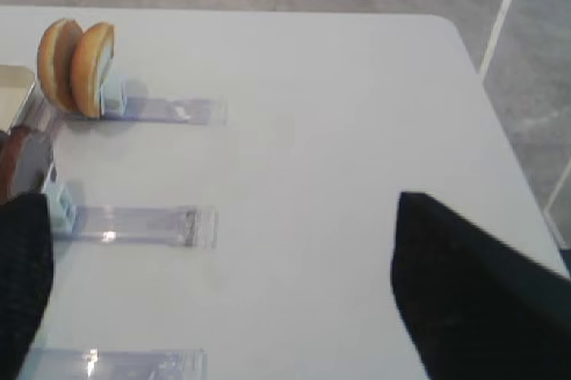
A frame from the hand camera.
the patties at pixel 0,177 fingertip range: 32.7 centimetres
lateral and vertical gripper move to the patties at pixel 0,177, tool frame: 15.8 centimetres to the left, then 12.6 centimetres down
